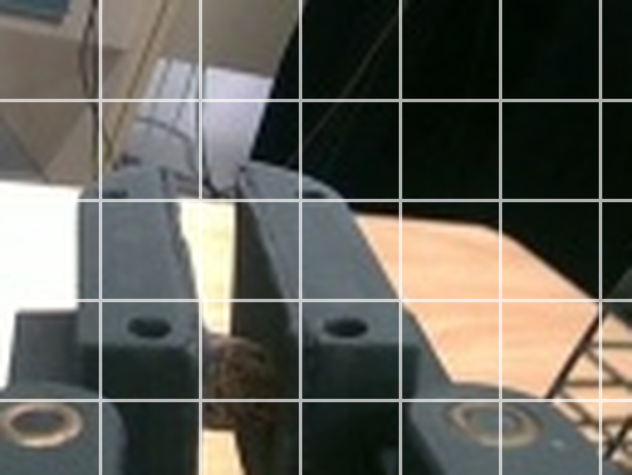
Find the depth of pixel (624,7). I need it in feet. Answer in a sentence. Pixel (624,7) lies at roughly 5.2 feet from the camera.
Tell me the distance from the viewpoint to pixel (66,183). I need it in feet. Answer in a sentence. In this image, the depth of pixel (66,183) is roughly 6.2 feet.
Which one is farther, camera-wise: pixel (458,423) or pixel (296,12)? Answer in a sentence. Of pixel (458,423) and pixel (296,12), the one farther from the camera is pixel (296,12).
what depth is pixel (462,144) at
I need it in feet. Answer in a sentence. Looking through the camera, pixel (462,144) is about 5.8 feet away.
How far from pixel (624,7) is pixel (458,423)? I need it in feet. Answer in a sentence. Taking depth into account, pixel (458,423) and pixel (624,7) are 5.2 feet apart.
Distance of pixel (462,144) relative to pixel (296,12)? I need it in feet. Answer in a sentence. As the crow flies, pixel (296,12) to pixel (462,144) is 1.3 feet.
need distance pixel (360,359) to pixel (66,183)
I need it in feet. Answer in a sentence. The 3D distance between pixel (360,359) and pixel (66,183) comes to 6.1 feet.
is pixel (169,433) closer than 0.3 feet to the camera yep
